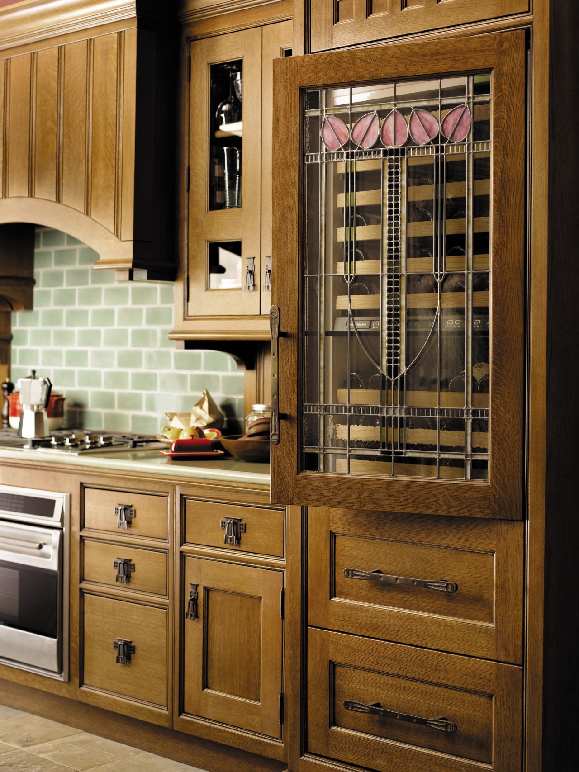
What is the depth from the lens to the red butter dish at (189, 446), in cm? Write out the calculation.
Edges: (169, 446), (213, 445)
Actual size across the view ≈ 14.9 cm
Size in the image = √((213 − 169)² + (446 − 445)²) = 44 px
Focal length ≈ 870 px
Distance = focal length × actual size ÷ size in the image = 870 × 14.9 ÷ 44 = 294.6 cm
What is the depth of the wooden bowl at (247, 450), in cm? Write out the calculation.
Edges: (219, 441), (270, 443)
Actual size across the view ≈ 16.9 cm
Size in the image = √((270 − 219)² + (443 − 441)²) = 51 px
Distance = focal length × actual size ÷ size in the image = 870 × 16.9 ÷ 51 = 288.3 cm
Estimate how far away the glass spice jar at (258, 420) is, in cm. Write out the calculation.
Edges: (255, 404), (255, 434)
Actual size across the view ≈ 10.9 cm
Size in the image = 434 − 404 = 30 px
Distance = focal length × actual size ÷ size in the image = 870 × 10.9 ÷ 30 = 316.1 cm
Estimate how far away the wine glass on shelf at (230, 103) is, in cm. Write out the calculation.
Edges: (230, 68), (230, 124)
Actual size across the view ≈ 20.0 cm
Size in the image = 124 − 68 = 56 px
Distance = focal length × actual size ÷ size in the image = 870 × 20.0 ÷ 56 = 310.7 cm
